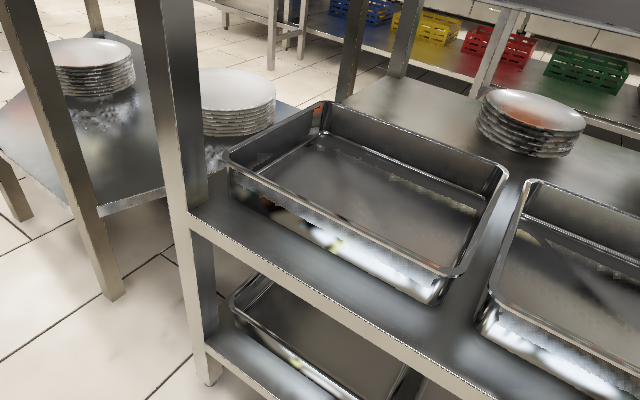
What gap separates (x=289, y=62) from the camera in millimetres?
2533

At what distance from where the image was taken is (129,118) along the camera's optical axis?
3.642 feet

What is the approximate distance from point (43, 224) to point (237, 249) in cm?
99.4

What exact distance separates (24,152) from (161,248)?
41.5 cm

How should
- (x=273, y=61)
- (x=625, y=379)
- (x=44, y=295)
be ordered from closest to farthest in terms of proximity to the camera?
(x=625, y=379) → (x=44, y=295) → (x=273, y=61)

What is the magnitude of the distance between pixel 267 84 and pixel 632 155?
0.960 meters

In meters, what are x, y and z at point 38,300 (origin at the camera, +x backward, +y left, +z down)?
(-0.946, 0.707, 0.253)

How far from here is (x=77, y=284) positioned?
39.19 inches

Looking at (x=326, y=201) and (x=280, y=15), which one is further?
(x=280, y=15)

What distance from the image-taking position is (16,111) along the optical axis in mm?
1065

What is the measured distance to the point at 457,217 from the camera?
0.560 metres

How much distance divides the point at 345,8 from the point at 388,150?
2.503 metres

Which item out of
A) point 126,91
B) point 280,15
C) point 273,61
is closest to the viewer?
point 126,91

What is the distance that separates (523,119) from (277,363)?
65.1cm

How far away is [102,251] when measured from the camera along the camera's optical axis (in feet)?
2.844

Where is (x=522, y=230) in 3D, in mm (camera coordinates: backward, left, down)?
(-554, -298, 45)

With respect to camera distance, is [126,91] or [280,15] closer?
[126,91]

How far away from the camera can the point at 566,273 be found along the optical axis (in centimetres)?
49.4

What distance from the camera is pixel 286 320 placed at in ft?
2.475

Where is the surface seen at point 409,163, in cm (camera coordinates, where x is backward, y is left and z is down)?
(-65.0, -15.4, -6.3)

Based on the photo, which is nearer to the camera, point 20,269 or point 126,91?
point 20,269

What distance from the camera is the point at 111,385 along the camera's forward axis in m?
0.810

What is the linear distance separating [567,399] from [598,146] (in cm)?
66.9
